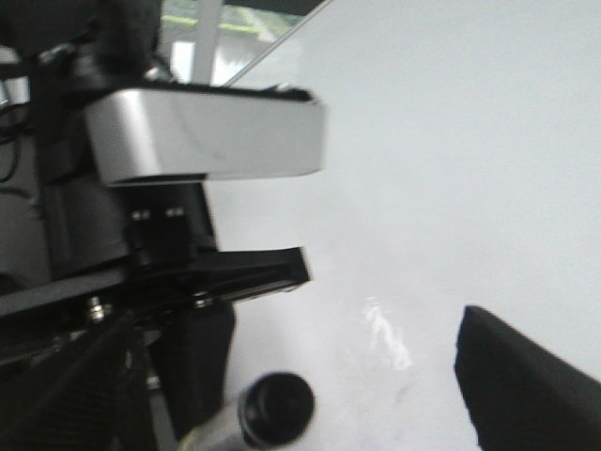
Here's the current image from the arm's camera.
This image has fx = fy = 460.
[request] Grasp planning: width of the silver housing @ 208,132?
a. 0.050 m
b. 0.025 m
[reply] b
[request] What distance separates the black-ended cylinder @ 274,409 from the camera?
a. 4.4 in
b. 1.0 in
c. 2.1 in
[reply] a
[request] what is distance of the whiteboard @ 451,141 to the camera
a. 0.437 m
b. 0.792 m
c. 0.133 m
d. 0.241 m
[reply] a
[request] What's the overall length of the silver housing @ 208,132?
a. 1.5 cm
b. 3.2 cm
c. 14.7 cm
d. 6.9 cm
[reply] d
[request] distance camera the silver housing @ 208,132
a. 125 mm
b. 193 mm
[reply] a
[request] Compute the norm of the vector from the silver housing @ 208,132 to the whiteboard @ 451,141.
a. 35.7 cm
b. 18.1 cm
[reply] a
